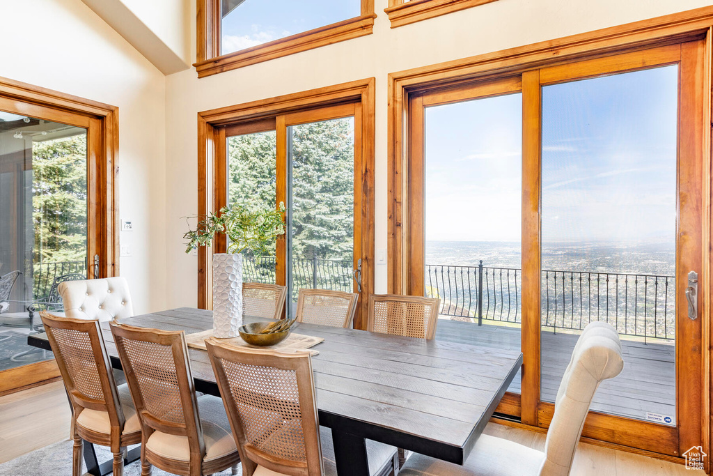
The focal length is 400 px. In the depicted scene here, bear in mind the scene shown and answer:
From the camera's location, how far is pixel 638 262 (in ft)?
7.63

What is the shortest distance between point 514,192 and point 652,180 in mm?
748

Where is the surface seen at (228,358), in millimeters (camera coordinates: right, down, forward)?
(-382, 360, 1197)

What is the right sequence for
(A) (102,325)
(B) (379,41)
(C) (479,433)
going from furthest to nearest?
(B) (379,41) → (A) (102,325) → (C) (479,433)

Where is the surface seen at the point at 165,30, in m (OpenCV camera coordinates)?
(-1.81, -1.96, 3.79)

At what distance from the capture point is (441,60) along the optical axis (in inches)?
110

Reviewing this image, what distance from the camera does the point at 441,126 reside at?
293 centimetres

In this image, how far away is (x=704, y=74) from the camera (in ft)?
6.98

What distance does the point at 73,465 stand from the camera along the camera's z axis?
1865mm

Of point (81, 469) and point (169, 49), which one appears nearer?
point (81, 469)

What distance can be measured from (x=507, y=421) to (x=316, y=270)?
1808 mm

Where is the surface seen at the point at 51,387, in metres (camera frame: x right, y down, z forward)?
(-2.48, 1.22, 3.26)

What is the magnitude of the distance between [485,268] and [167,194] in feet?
10.7

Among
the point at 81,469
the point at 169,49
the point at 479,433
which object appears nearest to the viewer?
the point at 479,433

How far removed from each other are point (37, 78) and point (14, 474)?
2866 mm

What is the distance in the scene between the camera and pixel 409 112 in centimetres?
301

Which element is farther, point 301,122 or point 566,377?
point 301,122

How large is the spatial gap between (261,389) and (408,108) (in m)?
2.40

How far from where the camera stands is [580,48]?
2367 mm

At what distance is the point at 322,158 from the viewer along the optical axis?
3404mm

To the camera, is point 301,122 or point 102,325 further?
point 301,122

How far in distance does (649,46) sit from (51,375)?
4903 millimetres

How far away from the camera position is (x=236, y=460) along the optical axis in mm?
1560
